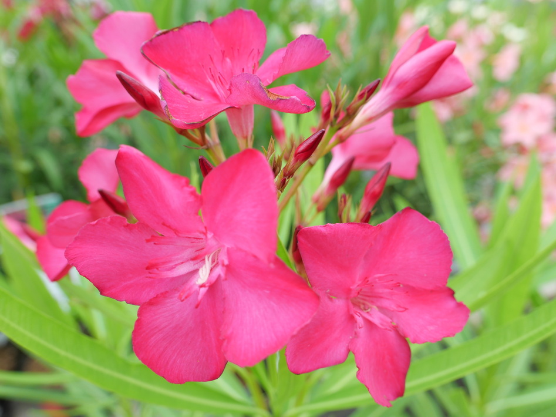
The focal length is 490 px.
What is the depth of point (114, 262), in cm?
9.0
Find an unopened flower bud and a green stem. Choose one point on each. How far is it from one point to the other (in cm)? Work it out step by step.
Unopened flower bud: at (373, 192), depth: about 11.4 cm
Green stem: at (307, 168), depth: about 10.8 cm
Offset across the image: about 1.6 cm
Depth offset = 11.4 - 10.8 = 0.6 cm
Total distance = sqrt(offset across the image^2 + depth offset^2) = sqrt(1.6^2 + 0.6^2) = 1.7 cm
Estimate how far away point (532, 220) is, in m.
0.165
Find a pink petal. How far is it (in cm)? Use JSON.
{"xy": [120, 259], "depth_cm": 9.1}
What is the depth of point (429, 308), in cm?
10.0
